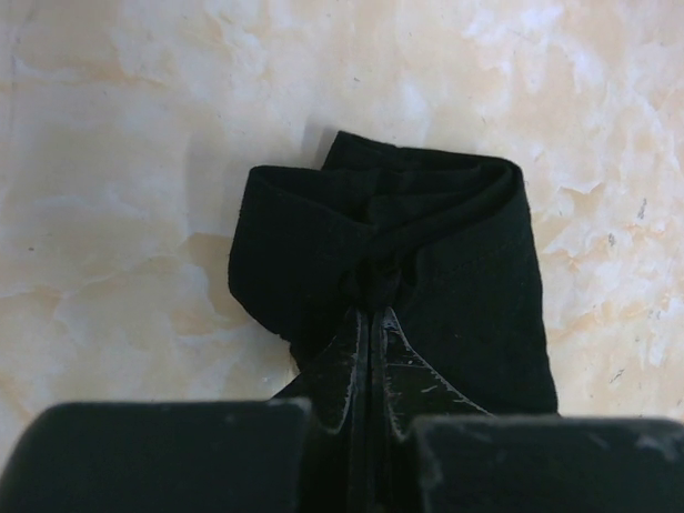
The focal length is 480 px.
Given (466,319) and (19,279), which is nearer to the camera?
(19,279)

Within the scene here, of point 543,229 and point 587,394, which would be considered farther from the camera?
point 587,394

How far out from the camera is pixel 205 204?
0.462 ft

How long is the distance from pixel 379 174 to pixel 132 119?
0.242ft

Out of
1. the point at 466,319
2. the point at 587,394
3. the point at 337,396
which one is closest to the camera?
the point at 337,396

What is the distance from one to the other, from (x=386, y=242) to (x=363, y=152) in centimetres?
3.0

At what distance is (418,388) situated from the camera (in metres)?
0.087

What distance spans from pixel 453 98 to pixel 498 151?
0.028 metres

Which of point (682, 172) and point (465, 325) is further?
point (682, 172)

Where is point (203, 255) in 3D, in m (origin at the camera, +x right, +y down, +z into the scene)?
(-0.040, 0.000, 0.142)

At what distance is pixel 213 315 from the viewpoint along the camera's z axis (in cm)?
14.5

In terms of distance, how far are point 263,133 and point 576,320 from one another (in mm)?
160

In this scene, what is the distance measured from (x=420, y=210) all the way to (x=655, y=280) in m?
0.151

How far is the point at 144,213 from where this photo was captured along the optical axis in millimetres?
134

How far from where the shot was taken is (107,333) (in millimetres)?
134

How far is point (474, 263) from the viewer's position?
0.570 ft

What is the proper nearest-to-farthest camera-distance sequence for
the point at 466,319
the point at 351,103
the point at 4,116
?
1. the point at 4,116
2. the point at 351,103
3. the point at 466,319

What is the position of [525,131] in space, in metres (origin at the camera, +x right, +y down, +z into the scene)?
(0.073, -0.050, 0.186)

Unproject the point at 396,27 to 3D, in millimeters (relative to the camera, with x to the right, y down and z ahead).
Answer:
(19, -76, 159)

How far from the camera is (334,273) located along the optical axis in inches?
5.88

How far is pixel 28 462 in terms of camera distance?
0.113ft

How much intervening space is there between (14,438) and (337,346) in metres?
0.089

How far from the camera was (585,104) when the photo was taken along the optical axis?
0.651ft
